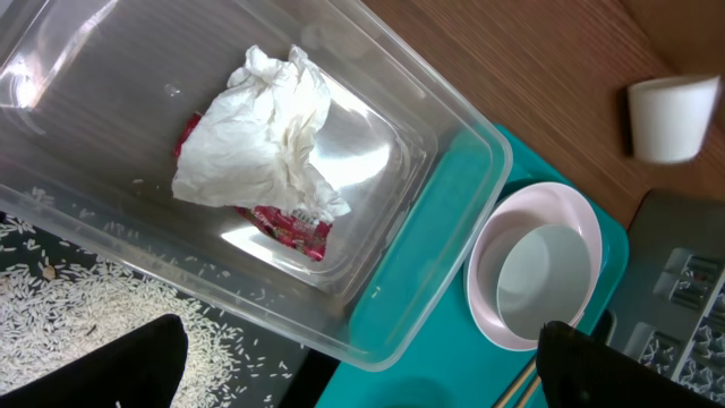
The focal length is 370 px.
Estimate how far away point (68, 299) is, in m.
0.269
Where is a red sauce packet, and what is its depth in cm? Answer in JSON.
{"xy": [300, 231], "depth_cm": 28.2}
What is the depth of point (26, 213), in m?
0.180
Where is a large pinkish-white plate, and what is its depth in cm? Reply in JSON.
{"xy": [547, 203], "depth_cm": 39.7}
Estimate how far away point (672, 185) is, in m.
0.486
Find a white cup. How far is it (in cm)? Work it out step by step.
Location: (673, 101)
Edge pixels: (673, 77), (673, 162)
Apparent size = 162 - 77 = 85 px
Actual size ≈ 9.4 cm
Distance from the camera = focal length × actual size / apparent size = 370 × 9.4 / 85 = 40.9 cm
